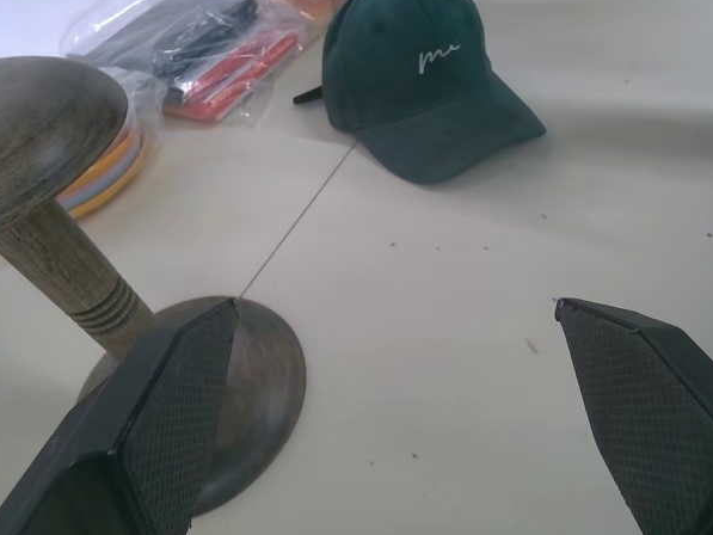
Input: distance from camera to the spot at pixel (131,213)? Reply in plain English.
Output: It's 18.0 in away.
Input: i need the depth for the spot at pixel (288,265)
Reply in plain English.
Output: About 14.6 in.
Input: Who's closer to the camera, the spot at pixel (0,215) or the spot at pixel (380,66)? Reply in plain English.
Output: It's the spot at pixel (0,215).
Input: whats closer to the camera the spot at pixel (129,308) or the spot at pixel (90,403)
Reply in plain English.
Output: Pretty sure it's the spot at pixel (90,403).
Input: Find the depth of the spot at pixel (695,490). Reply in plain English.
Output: The depth is 2.4 in.
